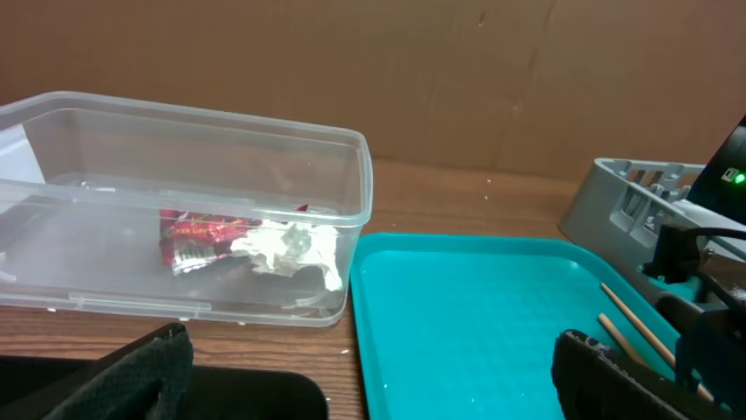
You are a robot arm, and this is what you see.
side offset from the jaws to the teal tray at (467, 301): 9.0 cm to the right
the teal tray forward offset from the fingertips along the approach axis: 21.7 cm
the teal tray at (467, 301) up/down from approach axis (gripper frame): 16.5 cm down
